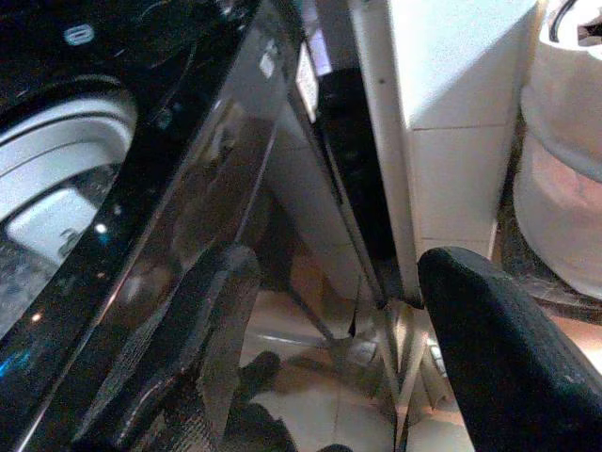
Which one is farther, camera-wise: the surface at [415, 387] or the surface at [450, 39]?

The surface at [415, 387] lies farther out.

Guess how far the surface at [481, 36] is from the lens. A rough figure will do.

Close to 41 cm.

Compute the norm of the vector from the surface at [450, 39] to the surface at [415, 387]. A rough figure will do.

approx 70 cm

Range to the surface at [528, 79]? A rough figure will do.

About 44 cm from the camera.

